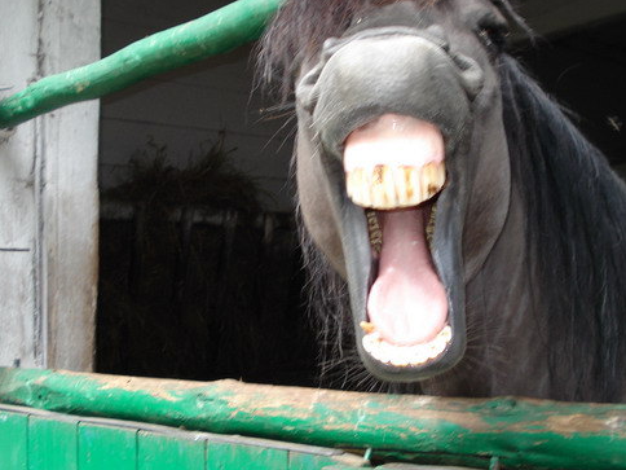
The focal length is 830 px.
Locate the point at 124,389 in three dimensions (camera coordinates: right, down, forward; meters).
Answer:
(-0.38, 0.31, 1.66)

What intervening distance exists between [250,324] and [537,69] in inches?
158

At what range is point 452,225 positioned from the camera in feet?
3.59

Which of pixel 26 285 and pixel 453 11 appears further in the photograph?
pixel 26 285

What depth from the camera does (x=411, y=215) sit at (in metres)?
1.16

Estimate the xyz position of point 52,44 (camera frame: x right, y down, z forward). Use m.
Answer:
(-0.79, -0.58, 2.51)

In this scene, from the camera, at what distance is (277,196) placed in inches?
228

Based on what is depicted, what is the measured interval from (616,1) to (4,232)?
147 inches

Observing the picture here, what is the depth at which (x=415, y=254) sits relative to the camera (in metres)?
1.13

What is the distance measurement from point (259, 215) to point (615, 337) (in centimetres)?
376

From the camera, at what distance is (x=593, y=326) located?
1487 millimetres

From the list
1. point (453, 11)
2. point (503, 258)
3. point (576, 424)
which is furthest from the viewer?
point (503, 258)

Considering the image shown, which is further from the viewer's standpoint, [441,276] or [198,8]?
[198,8]

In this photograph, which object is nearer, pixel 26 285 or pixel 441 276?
pixel 441 276

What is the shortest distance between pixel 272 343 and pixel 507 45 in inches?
156

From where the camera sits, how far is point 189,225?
4817 mm

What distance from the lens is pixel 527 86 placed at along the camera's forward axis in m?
1.52

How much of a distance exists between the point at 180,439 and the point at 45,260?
4.07 ft

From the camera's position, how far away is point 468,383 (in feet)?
4.88

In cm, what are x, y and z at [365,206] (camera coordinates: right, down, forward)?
(7, -4, 104)

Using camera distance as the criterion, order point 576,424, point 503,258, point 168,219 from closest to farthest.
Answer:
point 576,424 → point 503,258 → point 168,219

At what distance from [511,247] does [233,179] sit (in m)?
3.80

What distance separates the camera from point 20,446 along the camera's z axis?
1.71 metres
